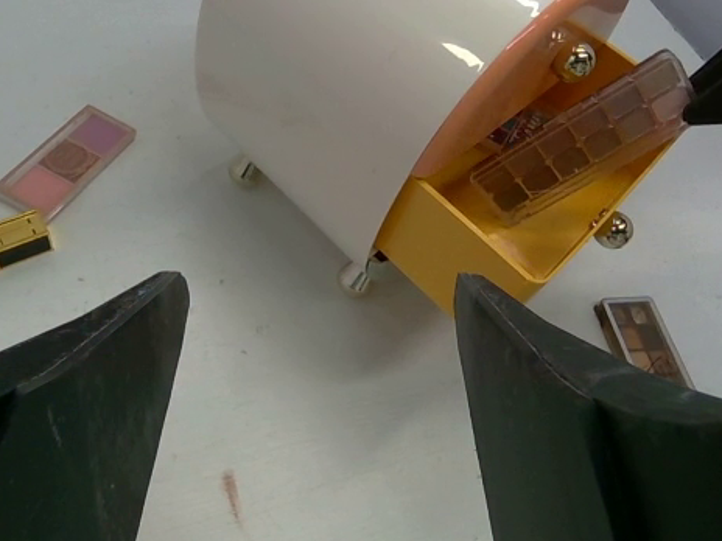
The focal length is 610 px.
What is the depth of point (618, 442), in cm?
6.2
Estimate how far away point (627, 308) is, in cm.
50.6
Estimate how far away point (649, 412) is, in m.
0.064
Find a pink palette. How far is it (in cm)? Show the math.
Pixel: (64, 159)
Edges: (17, 208), (113, 116)
Size in the image = sqrt((113 - 17)**2 + (208 - 116)**2) = 133 px
Actual size ~ 10.5 cm
Depth = focal length * actual size / size in the image = 610 * 10.5 / 133 = 48.2 cm
